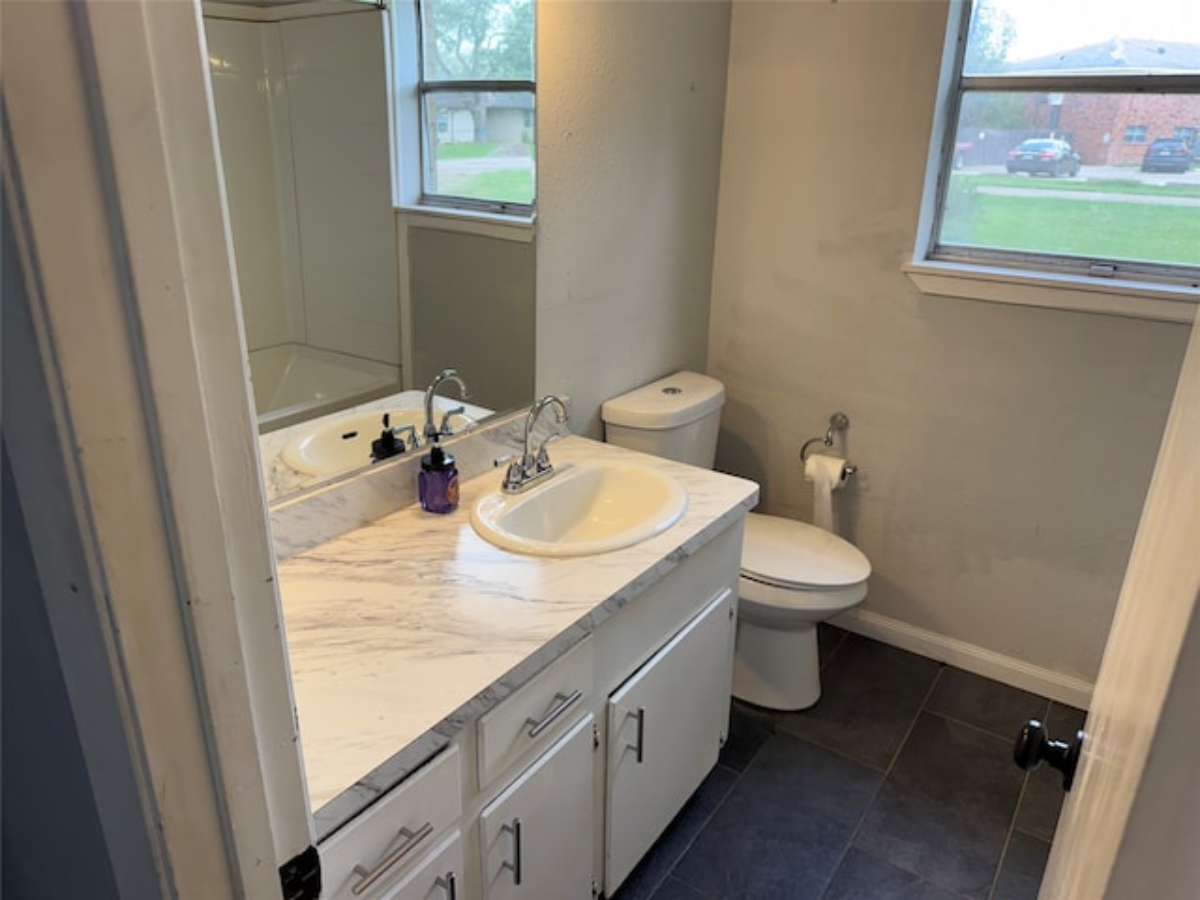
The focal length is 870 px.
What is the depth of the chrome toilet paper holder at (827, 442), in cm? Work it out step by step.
Edge pixels: (841, 411), (841, 480)
Physical size: about 20.2 cm
Apparent size = 480 - 411 = 69 px
Distance from the camera = focal length * physical size / apparent size = 870 * 20.2 / 69 = 254.7 cm
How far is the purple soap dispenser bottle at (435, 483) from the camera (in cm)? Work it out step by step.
Edge pixels: (438, 442), (438, 514)
Physical size: about 14.0 cm
Apparent size = 514 - 442 = 72 px
Distance from the camera = focal length * physical size / apparent size = 870 * 14.0 / 72 = 169.2 cm
